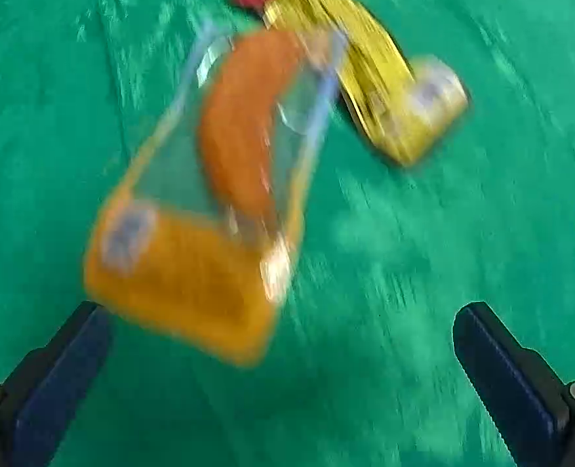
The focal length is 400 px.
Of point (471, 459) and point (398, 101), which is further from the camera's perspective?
point (398, 101)

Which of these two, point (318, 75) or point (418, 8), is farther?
point (418, 8)

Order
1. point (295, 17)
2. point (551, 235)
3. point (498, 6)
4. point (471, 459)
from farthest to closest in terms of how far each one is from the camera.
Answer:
point (498, 6)
point (295, 17)
point (551, 235)
point (471, 459)

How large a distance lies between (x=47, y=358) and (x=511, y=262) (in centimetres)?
20.0

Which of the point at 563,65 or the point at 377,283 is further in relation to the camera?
the point at 563,65

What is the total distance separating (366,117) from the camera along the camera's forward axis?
0.20 meters

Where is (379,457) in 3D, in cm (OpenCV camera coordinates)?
(4.0, 9.9, 15.6)

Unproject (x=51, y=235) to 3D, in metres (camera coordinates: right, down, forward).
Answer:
(-0.119, 0.004, 0.180)

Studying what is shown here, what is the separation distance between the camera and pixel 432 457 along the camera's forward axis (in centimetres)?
15.5

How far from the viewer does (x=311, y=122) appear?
0.19 metres

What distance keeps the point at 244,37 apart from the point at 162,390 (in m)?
0.18

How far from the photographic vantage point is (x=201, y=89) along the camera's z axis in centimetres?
20.8

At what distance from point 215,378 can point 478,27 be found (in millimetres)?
273

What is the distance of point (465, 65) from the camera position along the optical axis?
8.77 inches

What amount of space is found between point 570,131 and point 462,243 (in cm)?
12.4

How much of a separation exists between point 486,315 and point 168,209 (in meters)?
0.14

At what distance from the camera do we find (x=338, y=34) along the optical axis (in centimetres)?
20.2

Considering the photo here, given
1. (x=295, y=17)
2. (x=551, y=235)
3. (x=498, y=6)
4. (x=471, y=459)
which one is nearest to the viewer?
(x=471, y=459)

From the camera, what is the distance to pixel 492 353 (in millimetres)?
88

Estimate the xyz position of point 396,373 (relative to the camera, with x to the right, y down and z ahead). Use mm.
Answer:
(48, 63, 167)

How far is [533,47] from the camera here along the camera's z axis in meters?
0.23

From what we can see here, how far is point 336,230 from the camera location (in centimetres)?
18.7

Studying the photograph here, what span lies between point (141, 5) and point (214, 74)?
89mm
